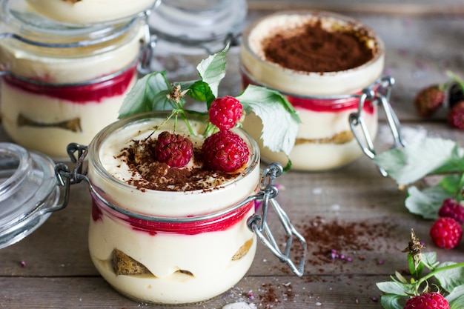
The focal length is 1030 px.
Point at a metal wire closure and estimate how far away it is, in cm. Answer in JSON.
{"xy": [253, 221], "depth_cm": 47.6}
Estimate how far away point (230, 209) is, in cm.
46.5
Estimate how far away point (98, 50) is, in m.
0.569
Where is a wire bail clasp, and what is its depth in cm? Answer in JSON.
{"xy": [284, 219], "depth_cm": 50.8}
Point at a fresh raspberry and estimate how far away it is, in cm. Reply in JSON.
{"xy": [224, 152], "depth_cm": 46.7}
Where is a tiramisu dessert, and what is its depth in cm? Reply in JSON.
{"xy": [178, 189], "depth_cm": 45.7}
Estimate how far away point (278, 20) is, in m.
0.642
